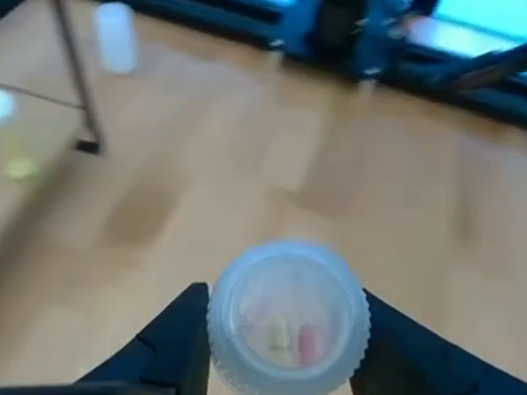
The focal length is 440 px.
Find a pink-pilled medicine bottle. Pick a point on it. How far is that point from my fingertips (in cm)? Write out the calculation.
Where the fingertips would meet: at (286, 311), depth: about 11.0 cm
Pink-pilled medicine bottle: at (288, 323), depth: about 8.7 cm
Forward = object depth - fingertip depth = 8.7 - 11.0 = -2.3 cm
Right of the fingertips: about -0.2 cm
Down from the fingertips: about -0.1 cm
Straight-line distance = sqrt(forward^2 + right^2 + down^2) = sqrt((-2.3)^2 + (-0.2)^2 + (-0.1)^2) = 2.3 cm
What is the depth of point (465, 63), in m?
0.470
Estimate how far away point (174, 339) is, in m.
0.075
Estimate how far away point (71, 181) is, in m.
0.381
